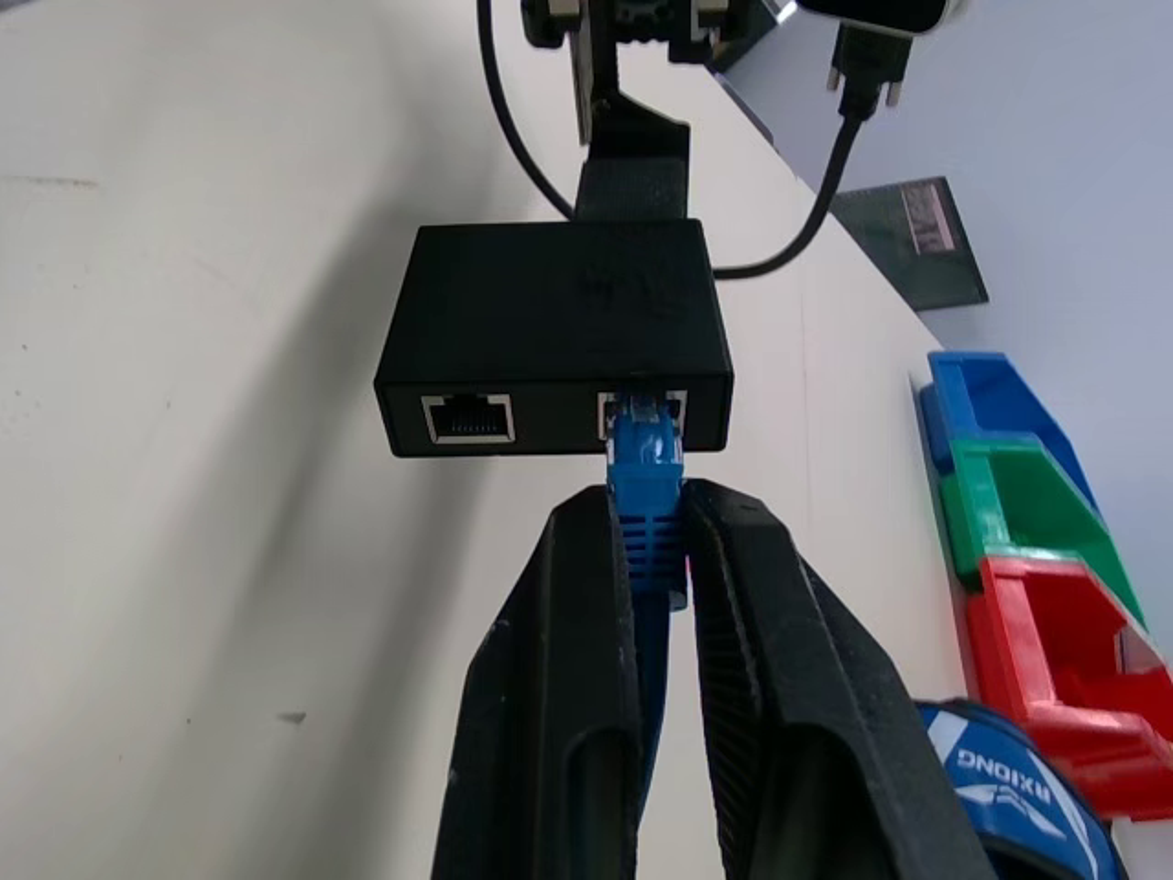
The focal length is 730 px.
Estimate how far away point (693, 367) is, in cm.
12.0
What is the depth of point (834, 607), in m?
0.072
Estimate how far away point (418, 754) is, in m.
0.193
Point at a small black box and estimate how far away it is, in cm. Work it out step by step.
Pixel: (526, 321)
Endpoints: (388, 341), (725, 335)
Apparent size = sqrt((725 - 388)^2 + (341 - 335)^2) = 337 px
True size ≈ 5.9 cm
Depth = focal length * true size / apparent size = 730 * 5.9 / 337 = 12.8 cm
